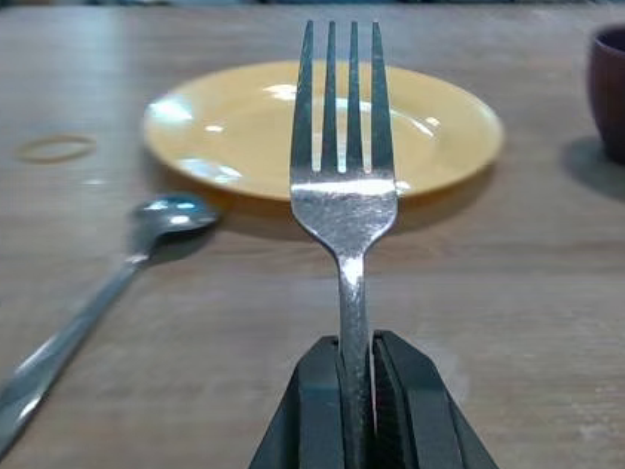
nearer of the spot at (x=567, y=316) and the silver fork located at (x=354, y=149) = The silver fork located at (x=354, y=149)
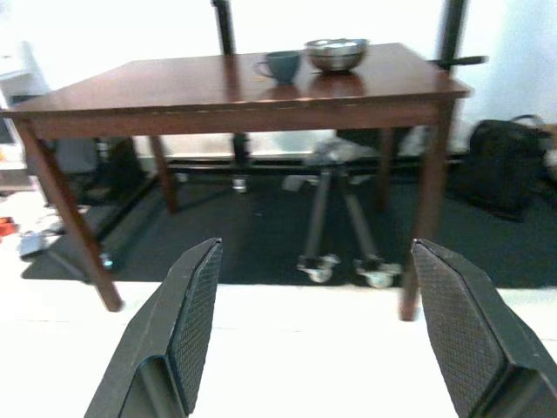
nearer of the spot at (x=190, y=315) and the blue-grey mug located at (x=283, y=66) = The spot at (x=190, y=315)
